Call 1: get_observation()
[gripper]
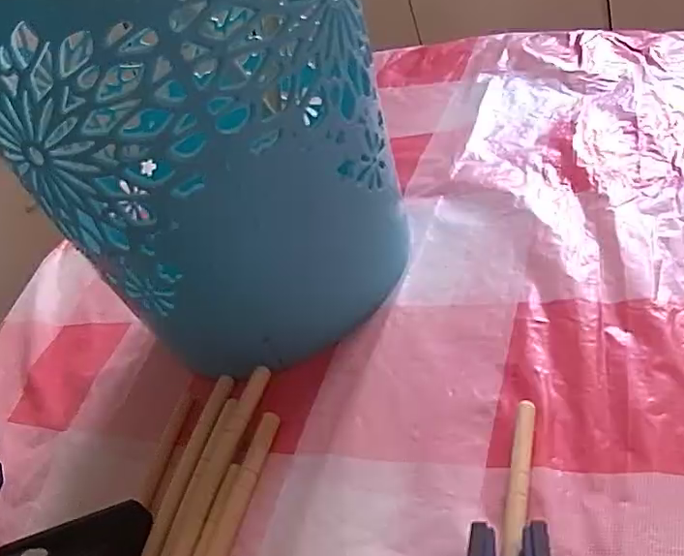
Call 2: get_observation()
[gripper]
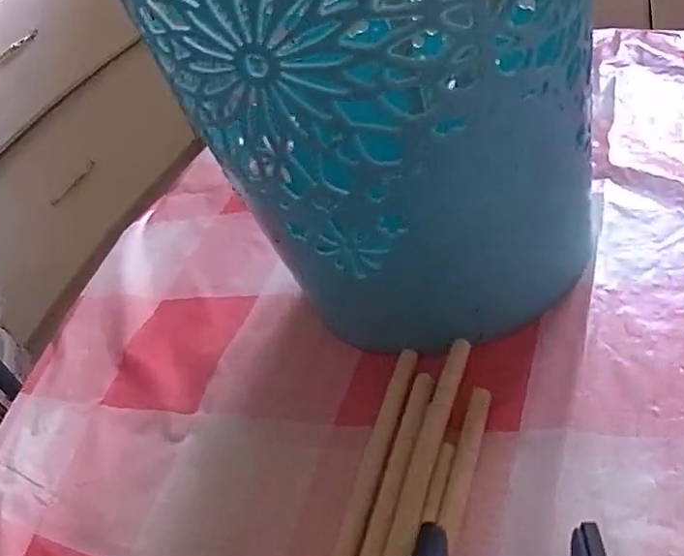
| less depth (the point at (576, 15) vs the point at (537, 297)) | the point at (576, 15) |
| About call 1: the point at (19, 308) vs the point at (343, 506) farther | the point at (19, 308) |
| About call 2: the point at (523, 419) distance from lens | 145 mm |
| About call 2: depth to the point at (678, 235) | 174 mm |
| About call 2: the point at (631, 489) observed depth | 118 mm |
